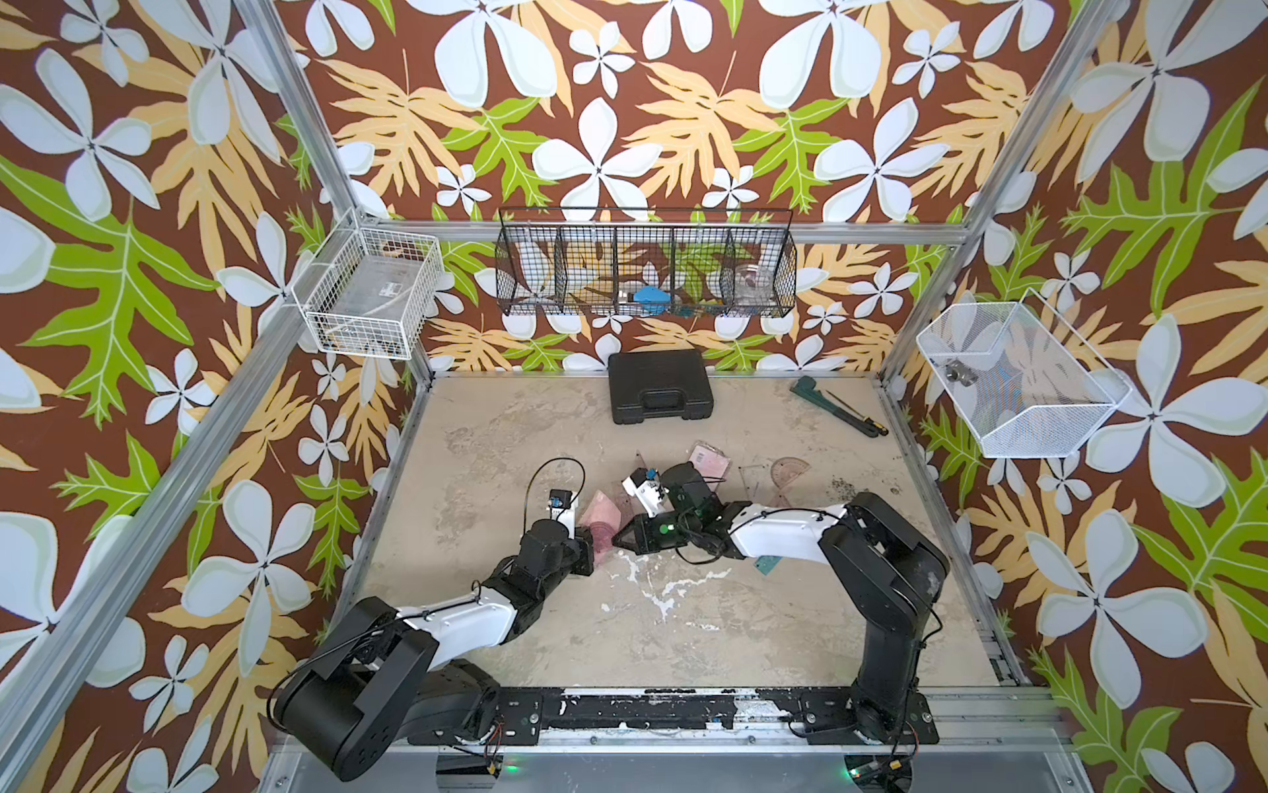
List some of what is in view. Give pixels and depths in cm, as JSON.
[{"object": "pink protractor", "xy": [784, 470], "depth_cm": 105.3}, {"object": "green pipe wrench", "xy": [804, 386], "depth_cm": 119.5}, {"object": "black plastic tool case", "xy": [642, 383], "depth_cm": 117.1}]
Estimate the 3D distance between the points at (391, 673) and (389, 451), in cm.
77.7
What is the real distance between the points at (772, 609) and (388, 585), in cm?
70.3
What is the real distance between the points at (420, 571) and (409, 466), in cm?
25.8
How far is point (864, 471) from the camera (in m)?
1.052
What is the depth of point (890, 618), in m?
0.496
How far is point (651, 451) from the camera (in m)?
1.081
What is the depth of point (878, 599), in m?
0.493
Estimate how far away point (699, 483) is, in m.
0.749
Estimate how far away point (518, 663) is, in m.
0.815
